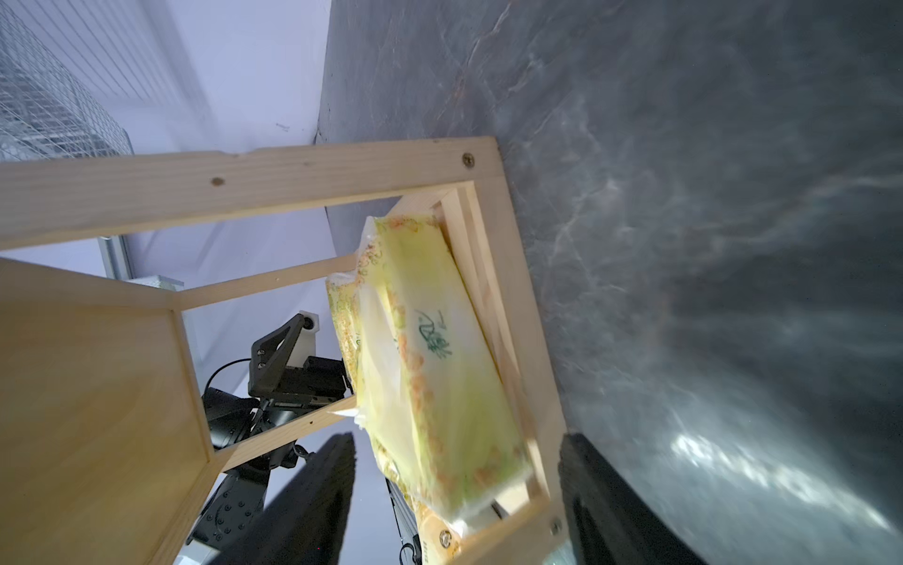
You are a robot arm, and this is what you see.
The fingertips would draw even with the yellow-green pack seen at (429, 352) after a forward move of 0.050 m.
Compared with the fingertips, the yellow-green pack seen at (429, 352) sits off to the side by 0.011 m left.
